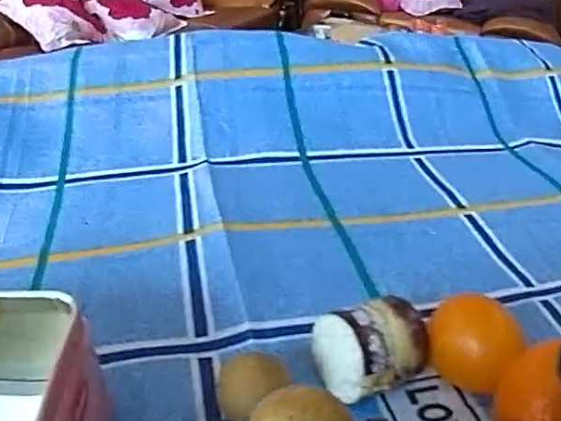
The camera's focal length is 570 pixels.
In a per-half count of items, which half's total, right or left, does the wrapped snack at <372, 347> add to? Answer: Right.
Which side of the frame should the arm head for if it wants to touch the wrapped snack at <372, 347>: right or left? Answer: Right.
